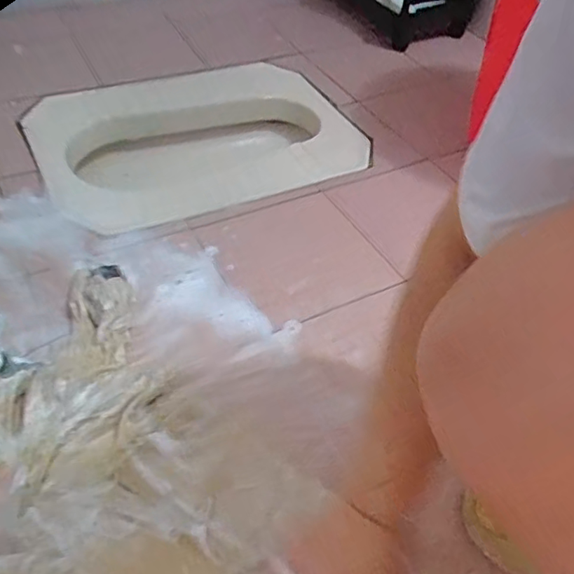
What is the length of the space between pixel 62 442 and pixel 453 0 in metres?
1.123

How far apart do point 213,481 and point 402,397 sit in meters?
0.192

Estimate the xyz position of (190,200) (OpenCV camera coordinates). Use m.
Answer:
(-0.142, -0.128, 0.801)

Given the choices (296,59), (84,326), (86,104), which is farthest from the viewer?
(296,59)

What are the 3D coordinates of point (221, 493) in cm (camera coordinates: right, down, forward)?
(-5.6, 17.8, 46.1)

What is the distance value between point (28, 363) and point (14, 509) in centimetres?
14.8

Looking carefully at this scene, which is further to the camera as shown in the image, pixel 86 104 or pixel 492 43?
pixel 86 104

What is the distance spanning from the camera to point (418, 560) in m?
0.422

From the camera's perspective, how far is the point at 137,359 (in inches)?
21.49

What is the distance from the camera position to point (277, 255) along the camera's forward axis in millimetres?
678

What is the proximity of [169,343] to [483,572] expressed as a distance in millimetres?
359

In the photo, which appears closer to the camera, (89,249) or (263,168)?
(89,249)

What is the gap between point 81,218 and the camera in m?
0.684

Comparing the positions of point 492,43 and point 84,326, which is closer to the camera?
point 84,326

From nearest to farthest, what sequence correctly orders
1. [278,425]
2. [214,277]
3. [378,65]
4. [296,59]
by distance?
1. [278,425]
2. [214,277]
3. [296,59]
4. [378,65]

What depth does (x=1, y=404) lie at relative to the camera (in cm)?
49.5

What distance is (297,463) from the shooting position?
1.583 ft

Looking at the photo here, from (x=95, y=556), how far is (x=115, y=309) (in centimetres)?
23.4

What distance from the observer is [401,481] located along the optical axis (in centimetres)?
38.1

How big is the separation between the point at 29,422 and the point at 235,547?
22.0cm

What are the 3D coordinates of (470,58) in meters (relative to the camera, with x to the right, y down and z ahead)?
(0.404, -0.503, 1.183)

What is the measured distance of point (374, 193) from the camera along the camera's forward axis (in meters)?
0.775

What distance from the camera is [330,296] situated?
636mm
